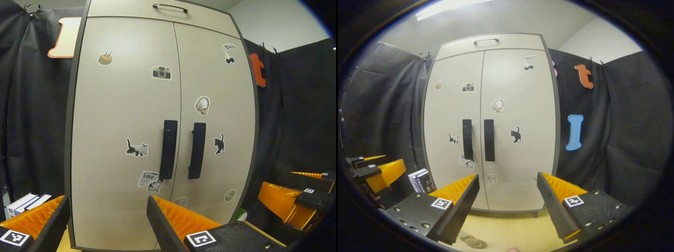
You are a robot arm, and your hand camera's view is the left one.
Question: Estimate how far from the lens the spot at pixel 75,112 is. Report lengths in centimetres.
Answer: Its depth is about 29.9 cm.

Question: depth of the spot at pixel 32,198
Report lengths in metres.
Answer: Somewhere near 0.370 m.

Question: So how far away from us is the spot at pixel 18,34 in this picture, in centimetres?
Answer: Looks like 40.7 cm.

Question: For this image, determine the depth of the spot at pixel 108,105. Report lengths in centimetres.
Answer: Its depth is about 32.1 cm.

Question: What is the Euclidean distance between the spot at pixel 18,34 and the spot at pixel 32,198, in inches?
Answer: ~33.4 in

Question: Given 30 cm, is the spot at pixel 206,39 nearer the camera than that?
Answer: nope

